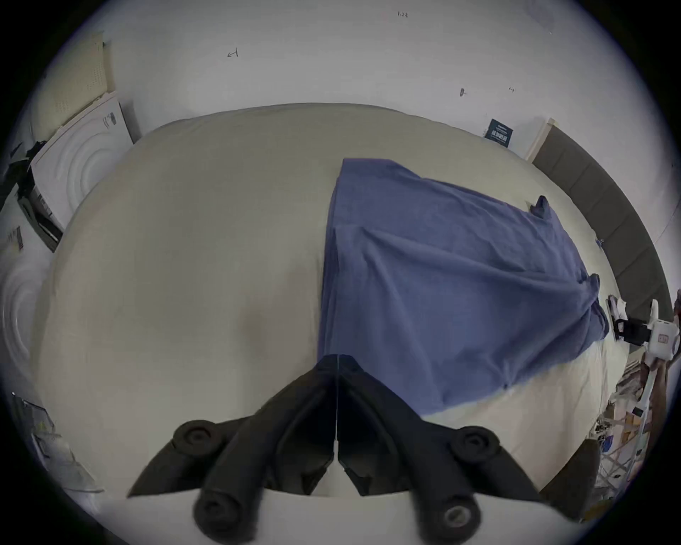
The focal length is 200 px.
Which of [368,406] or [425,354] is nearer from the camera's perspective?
[368,406]

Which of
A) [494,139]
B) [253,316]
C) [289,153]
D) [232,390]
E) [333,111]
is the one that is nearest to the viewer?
[232,390]

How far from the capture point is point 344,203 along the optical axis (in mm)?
247

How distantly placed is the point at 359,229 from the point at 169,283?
225 mm

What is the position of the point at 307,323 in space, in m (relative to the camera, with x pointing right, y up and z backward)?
(-0.029, -0.043, -0.169)

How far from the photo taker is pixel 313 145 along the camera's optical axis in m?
0.350

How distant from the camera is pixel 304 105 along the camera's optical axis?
1.880ft

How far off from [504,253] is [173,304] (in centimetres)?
41.7

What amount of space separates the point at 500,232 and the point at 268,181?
36.7 centimetres

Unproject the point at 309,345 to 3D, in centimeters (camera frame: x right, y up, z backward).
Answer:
(-2.6, -6.0, -15.9)

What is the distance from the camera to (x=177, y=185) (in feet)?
0.855

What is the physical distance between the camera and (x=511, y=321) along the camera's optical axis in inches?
6.75

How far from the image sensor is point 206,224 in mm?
216

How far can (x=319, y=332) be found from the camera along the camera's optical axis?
6.50 inches

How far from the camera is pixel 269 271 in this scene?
191 millimetres

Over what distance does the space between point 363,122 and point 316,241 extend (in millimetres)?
491

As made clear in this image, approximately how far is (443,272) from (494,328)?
8.5 cm

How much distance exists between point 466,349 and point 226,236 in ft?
0.936

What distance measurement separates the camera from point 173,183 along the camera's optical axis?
0.264 metres

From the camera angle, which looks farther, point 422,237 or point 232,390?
point 422,237

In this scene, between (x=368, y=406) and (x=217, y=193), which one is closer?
(x=368, y=406)

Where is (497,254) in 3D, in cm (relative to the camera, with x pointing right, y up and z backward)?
(21.4, 2.5, -22.0)

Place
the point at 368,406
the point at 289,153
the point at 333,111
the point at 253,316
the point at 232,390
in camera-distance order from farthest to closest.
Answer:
the point at 333,111, the point at 289,153, the point at 253,316, the point at 232,390, the point at 368,406
